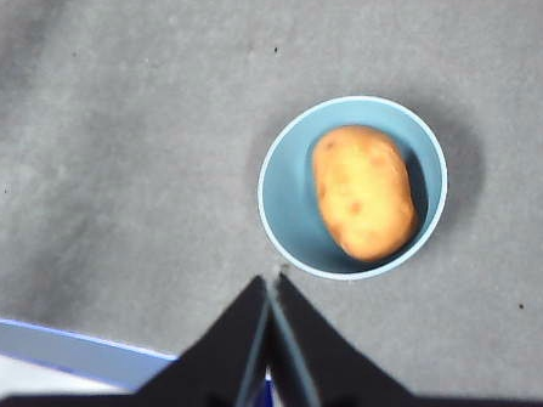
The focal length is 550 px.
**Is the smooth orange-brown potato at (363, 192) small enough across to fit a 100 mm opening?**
yes

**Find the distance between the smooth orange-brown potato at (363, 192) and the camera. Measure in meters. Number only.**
0.336

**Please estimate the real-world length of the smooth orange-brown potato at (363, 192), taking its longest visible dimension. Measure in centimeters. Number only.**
8.8

